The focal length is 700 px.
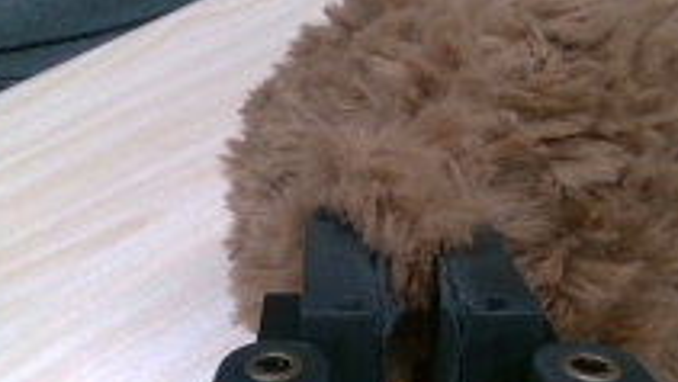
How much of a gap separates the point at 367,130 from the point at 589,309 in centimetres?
4.4

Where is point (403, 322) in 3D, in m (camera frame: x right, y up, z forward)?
(0.009, -0.019, 0.098)

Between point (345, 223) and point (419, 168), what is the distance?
0.044 ft

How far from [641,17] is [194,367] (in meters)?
0.18

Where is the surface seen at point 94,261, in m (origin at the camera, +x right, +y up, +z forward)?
(-0.096, -0.028, 0.271)

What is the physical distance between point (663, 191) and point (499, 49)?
0.03m

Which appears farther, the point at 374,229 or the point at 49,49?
the point at 49,49

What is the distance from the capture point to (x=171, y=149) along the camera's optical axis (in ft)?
1.00

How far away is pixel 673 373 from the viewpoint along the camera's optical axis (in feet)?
0.35

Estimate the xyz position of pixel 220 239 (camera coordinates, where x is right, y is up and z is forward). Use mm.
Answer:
(-46, -19, 271)

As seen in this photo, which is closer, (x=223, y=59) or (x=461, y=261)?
(x=461, y=261)

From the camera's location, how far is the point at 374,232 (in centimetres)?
9.7

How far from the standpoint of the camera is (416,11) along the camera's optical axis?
11.8 centimetres

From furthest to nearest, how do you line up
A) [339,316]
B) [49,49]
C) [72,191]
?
[49,49] → [72,191] → [339,316]

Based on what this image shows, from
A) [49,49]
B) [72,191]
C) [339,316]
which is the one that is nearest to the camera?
[339,316]

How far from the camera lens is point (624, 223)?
104mm

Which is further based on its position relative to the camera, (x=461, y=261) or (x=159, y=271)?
(x=159, y=271)

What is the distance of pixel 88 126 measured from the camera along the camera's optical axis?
31.8 centimetres

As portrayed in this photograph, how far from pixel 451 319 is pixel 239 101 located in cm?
25.0

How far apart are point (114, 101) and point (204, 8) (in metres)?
0.07

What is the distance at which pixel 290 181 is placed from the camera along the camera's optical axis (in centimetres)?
11.6

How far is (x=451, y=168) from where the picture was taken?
0.333ft

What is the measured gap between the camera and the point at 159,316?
0.25m
